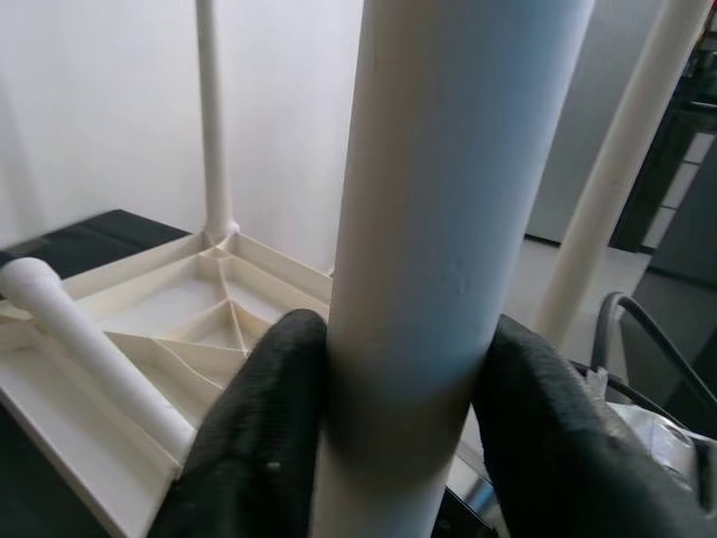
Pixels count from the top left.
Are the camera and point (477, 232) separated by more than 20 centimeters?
No

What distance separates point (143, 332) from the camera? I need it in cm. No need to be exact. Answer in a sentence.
Point (143, 332) is at a depth of 48 centimeters.

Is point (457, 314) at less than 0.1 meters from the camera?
Yes

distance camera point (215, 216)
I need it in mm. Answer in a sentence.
In this image, the depth of point (215, 216) is roughly 646 millimeters.

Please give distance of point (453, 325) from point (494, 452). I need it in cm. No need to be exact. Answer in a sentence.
The distance from point (453, 325) to point (494, 452) is 2 centimeters.

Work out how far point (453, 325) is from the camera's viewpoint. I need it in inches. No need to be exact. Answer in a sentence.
From the viewpoint of this photo, point (453, 325) is 3 inches away.

